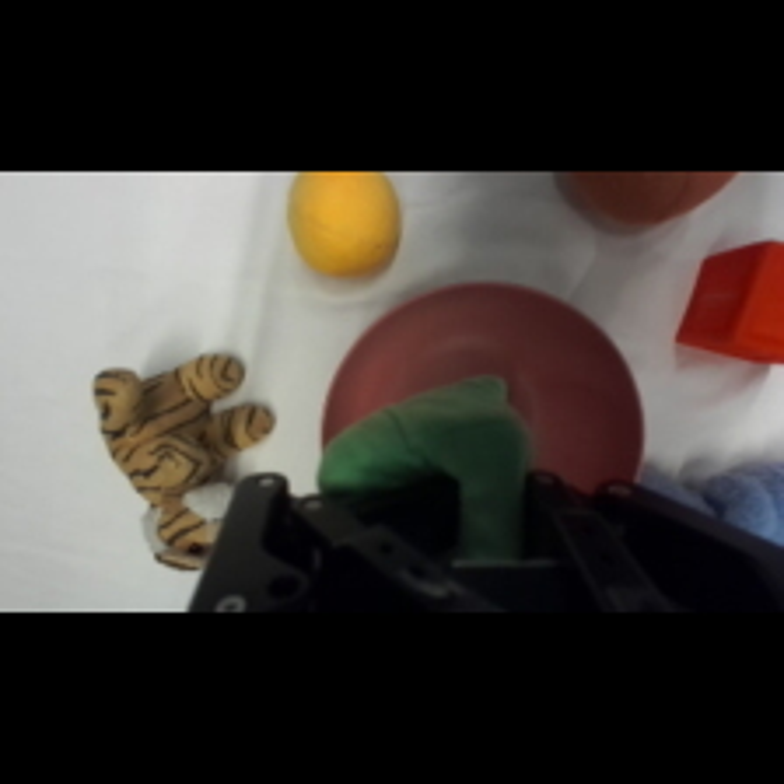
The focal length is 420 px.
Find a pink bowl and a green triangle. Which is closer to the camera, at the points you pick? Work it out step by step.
Pink bowl: pixel (526, 358), depth ~ 27.5 cm
Green triangle: pixel (435, 453), depth ~ 12.6 cm
Comparison: 12.6 < 27.5
Closer to the camera: green triangle
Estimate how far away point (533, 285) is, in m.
0.28
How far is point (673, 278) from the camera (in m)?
0.28
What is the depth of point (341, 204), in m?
0.22
